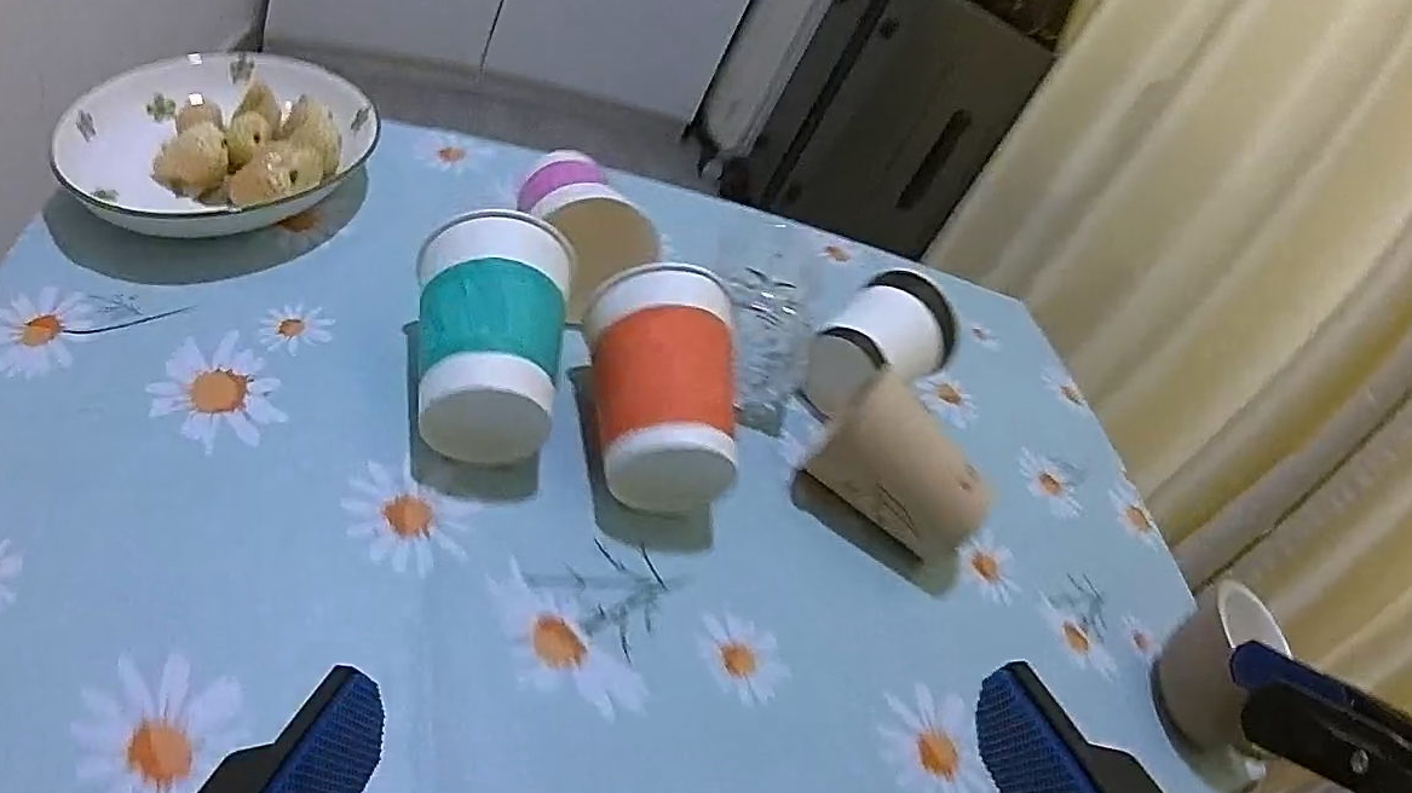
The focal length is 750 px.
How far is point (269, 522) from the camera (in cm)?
24.9
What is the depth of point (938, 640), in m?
0.350
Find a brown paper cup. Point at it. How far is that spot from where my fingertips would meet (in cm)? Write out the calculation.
Where the fingertips would meet: pixel (684, 661), depth: about 13.1 cm
Brown paper cup: pixel (886, 457), depth: about 34.3 cm
Ahead = object depth - fingertip depth = 34.3 - 13.1 = 21.2 cm
Right of the fingertips: about 9.4 cm
Down from the fingertips: about -3.9 cm
Straight-line distance = sqrt(ahead^2 + right^2 + down^2) = sqrt(21.2^2 + 9.4^2 + (-3.9)^2) = 23.5 cm
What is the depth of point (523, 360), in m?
0.279
